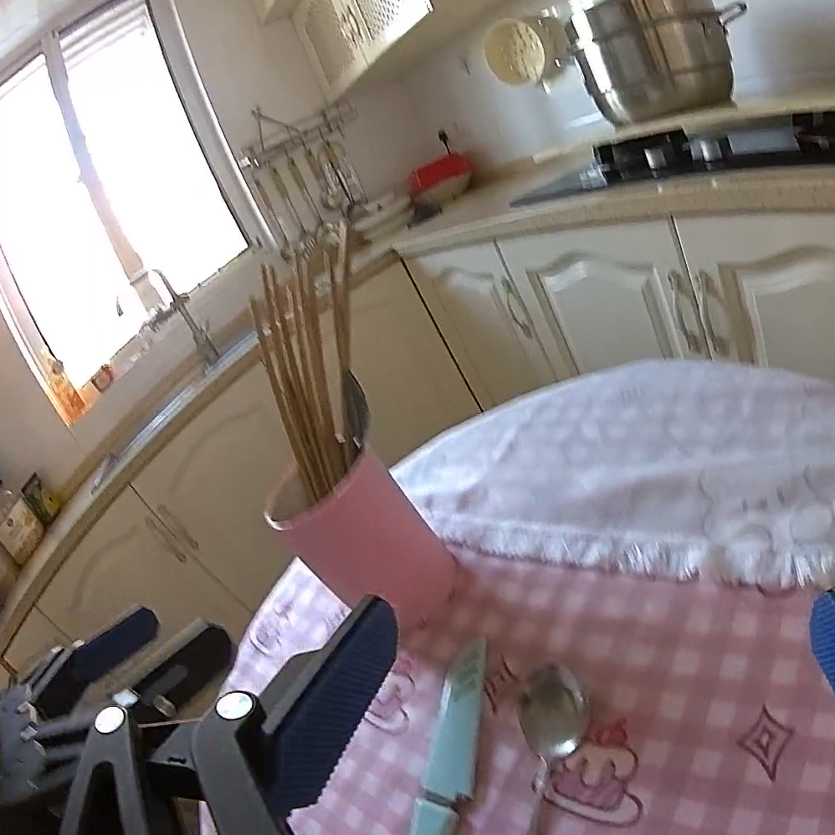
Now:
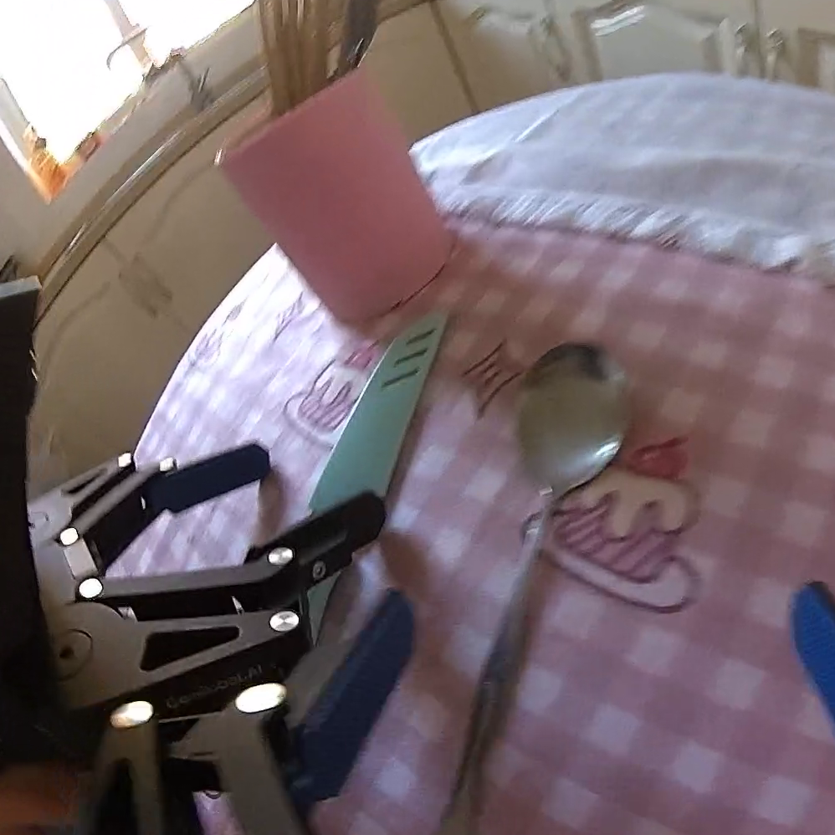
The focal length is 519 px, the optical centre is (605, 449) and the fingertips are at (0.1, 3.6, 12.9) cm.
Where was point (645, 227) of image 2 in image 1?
[592, 556]
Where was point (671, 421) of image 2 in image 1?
[618, 709]
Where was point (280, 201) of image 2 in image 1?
[327, 557]
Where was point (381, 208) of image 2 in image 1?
[401, 560]
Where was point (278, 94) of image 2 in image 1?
[308, 476]
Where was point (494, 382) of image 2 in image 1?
[500, 688]
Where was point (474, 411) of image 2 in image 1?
[491, 708]
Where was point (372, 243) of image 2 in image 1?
[399, 584]
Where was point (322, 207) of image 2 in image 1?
[359, 564]
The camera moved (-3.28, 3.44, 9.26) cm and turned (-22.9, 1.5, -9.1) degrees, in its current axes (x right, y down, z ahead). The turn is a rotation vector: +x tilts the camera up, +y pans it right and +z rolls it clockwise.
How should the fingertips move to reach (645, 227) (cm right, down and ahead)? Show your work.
Match in image 1: (592, 556)
Lens distortion: too large to triangulate
Estimated depth: about 20.9 cm
Right of the camera: about 1.7 cm
Down from the camera: about -9.6 cm
Offset = (right, down, depth) - fingertips = (1.7, -9.6, 20.9) - (0.1, 3.6, 12.9) = (1.6, -13.2, 8.0) cm
Between the fingers? no
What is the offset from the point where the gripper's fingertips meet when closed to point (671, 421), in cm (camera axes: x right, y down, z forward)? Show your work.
Match in image 1: (618, 709)
Lens distortion: significant, but it mostly cancels in the depth
Corrected for the turn = (618, 709) rotated by (22.9, -1.5, 9.1) degrees = (582, 481)
Parallax in x = 582 - 671 = -89 px
Pixels from centre = 582 - 605 = -23 px
Depth = (focal length * move right - pixels from centre * move ahead) / parallax = (519 * (-3.28) - (-23) * 9.26) / (-89) = (-1702.32 - (-212.98)) / (-89) = -1489.34 / (-89) = 16.7 cm
Right of the camera = (x - centre x) * depth / focal length = (671 - 605) * 16.7 / 519 = 2.1 cm
Down from the camera = (y - centre y) * depth / focal length = (421 - 449) * 16.7 / 519 = -0.9 cm
Offset = (right, down, depth) - fingertips = (2.1, -0.9, 16.7) - (0.1, 3.6, 12.9) = (2.0, -4.5, 3.8) cm
Between the fingers? no
